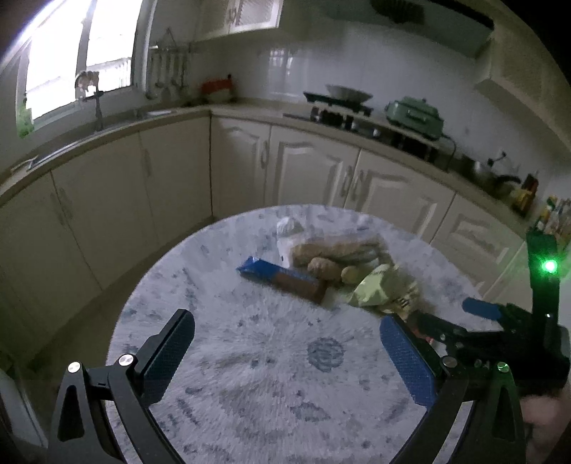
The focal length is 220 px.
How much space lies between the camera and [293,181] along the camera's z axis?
1.070m

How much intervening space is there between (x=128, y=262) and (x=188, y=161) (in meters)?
0.649

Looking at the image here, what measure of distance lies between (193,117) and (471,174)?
1415 millimetres

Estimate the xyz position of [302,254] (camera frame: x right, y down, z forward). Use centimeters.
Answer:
(2.3, 0.9, 34.3)

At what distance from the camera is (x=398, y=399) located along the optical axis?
0.665ft

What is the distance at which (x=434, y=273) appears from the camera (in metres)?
0.381

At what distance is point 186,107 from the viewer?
117.1cm

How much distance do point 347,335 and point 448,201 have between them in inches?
31.49

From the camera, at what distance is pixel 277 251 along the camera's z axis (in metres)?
0.369

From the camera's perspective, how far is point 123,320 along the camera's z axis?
228mm

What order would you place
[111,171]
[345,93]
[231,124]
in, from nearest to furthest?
1. [111,171]
2. [345,93]
3. [231,124]

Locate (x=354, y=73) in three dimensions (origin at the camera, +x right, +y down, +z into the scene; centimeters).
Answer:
(41.7, -108.6, 104.4)

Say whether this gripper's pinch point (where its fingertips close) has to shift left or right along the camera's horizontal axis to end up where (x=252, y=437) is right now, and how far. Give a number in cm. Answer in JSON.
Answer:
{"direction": "left", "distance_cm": 3.4}

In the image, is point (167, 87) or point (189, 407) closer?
point (189, 407)

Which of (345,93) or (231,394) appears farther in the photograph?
(345,93)

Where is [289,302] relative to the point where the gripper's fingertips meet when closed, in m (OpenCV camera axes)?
(0.004, 0.037, 0.168)

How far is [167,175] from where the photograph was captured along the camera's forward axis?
3.359 feet

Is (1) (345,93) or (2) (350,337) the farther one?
(1) (345,93)

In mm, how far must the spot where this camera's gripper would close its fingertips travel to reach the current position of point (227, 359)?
145

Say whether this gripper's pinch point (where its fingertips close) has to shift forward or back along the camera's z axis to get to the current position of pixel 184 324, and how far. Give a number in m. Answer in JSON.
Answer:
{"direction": "back", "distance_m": 0.032}

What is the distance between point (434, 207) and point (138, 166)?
131.9 centimetres

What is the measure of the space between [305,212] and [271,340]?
286 mm

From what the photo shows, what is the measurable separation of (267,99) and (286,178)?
837 millimetres

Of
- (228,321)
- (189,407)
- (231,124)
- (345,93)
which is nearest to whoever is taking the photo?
(189,407)

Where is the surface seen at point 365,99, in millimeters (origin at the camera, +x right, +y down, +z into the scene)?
(391, -749, 905)

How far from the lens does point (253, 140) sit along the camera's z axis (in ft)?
3.425

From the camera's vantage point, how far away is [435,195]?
754 mm
